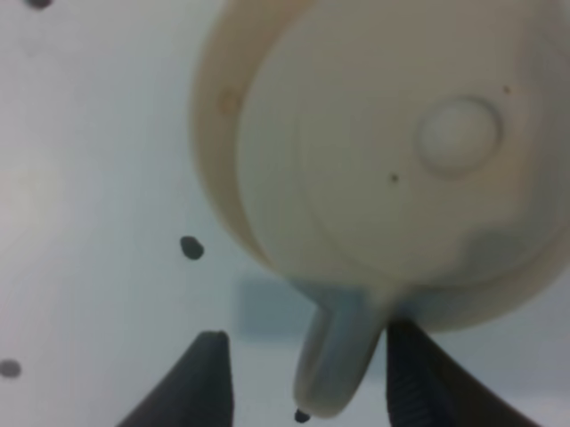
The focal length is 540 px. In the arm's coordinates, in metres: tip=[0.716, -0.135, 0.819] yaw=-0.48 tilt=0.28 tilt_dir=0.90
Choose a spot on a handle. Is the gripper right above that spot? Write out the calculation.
Handle: at (341, 360)
Spot straight below the gripper: (278, 280)
Error right in the picture ≈ 0.012 m
Error up in the picture ≈ -0.005 m
Picture right, in the arm's axes = (cos(yaw), sin(yaw)) = (cos(-0.48), sin(-0.48)) = (0.887, -0.462)
Picture up, in the arm's axes = (-sin(yaw), cos(yaw)) = (0.462, 0.887)
Move = error right * picture right + error up * picture up = 0.012 * (0.887, -0.462) + (-0.005) * (0.462, 0.887) = (0.008, -0.010) m
New position = tip + move = (0.716, -0.135) + (0.008, -0.010) = (0.724, -0.145) m
Length of the move = sqrt(0.008^2 + (-0.010)^2) = 0.013 m
Lined up (within 0.02 m)? 0.013 < 0.02, so yes
